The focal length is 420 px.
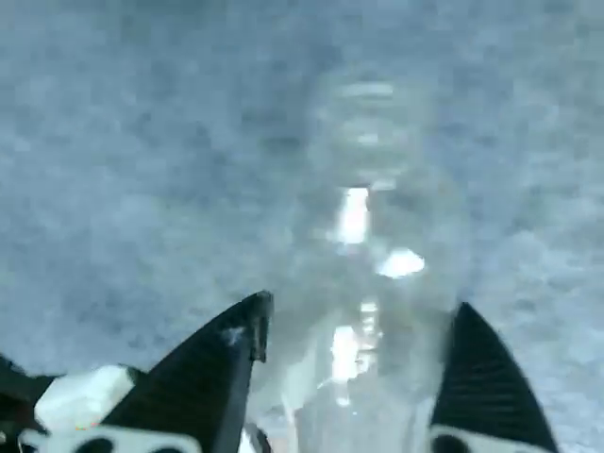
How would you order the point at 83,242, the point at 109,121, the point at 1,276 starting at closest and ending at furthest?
the point at 109,121, the point at 83,242, the point at 1,276

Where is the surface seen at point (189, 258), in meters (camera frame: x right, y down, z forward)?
(-0.039, 0.010, 0.134)

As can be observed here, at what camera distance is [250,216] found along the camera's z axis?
11.8cm

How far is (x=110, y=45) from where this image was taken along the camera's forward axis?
3.80 inches

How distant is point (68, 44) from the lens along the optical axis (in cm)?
9.9

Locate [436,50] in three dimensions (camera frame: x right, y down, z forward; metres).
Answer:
(0.024, -0.034, 0.082)

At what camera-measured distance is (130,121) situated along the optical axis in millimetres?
107

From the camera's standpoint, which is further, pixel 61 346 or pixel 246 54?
pixel 61 346

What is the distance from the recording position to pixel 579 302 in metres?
0.109

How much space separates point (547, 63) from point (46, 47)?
10.9 centimetres

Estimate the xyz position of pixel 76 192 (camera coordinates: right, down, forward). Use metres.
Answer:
(-0.070, -0.010, 0.127)

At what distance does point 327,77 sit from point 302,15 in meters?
0.013

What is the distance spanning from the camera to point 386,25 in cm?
8.1

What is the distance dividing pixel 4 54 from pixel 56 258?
0.233ft

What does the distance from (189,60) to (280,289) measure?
67 mm

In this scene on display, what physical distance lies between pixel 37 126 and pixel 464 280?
122 mm

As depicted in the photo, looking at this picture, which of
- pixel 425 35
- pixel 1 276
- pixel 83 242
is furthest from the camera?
pixel 1 276

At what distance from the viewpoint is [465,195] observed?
0.099 meters

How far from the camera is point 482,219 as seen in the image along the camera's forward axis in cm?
10.2

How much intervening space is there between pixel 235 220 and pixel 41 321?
0.379ft

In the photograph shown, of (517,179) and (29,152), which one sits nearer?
(517,179)

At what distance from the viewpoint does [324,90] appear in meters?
0.091
